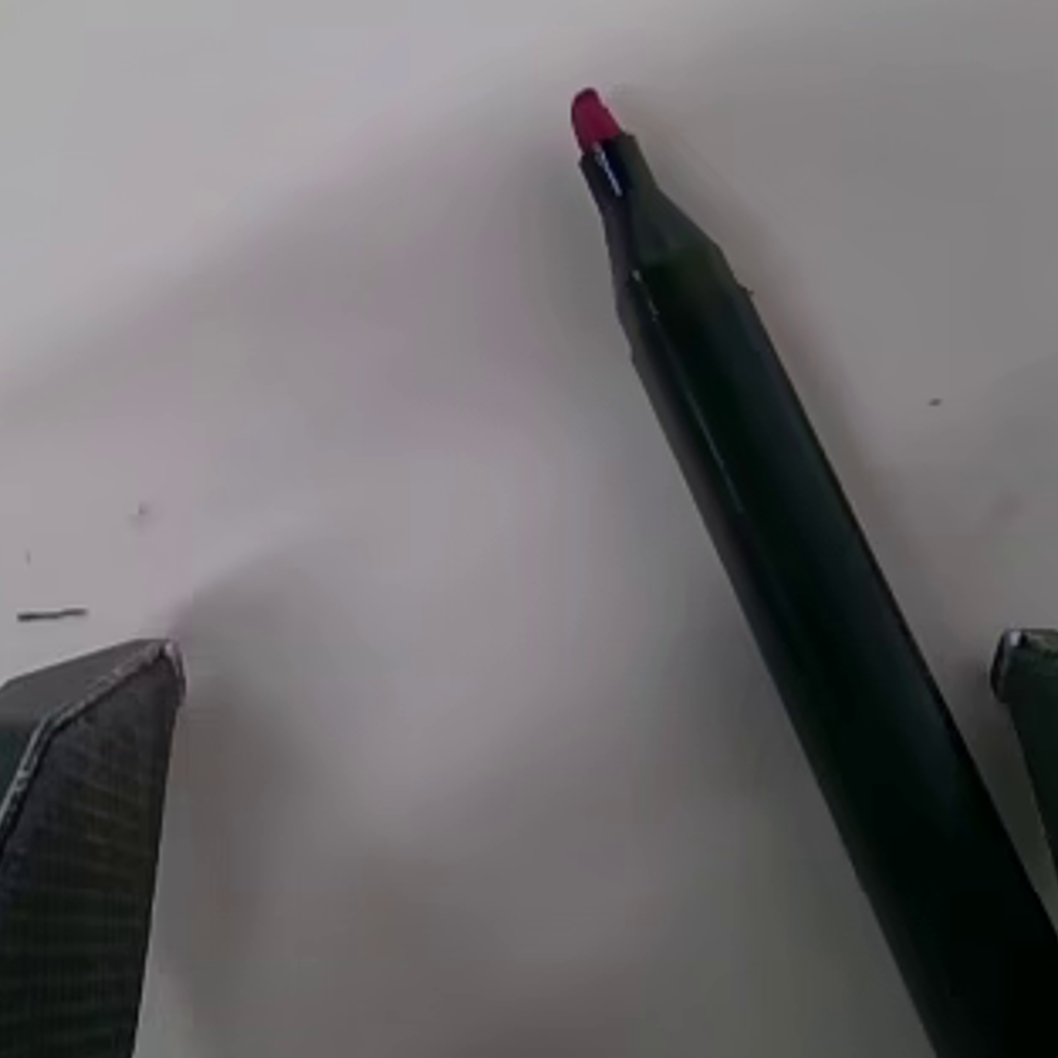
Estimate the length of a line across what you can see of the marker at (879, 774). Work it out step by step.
Physical size ≈ 1.0 cm
Endpoints: (825, 801), (962, 735)
Size in pixels = sqrt((962 - 825)^2 + (801 - 735)^2) = 152 px
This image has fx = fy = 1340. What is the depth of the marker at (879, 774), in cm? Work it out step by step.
Distance = focal length * physical size / size in pixels = 1340 * 1.0 / 152 = 8.8 cm
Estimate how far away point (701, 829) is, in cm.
10.3
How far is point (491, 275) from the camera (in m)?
0.109
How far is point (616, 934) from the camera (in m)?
0.101
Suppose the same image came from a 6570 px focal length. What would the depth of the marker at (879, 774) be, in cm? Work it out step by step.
Distance = focal length * physical size / size in pixels = 6570 * 1.0 / 152 = 43.2 cm
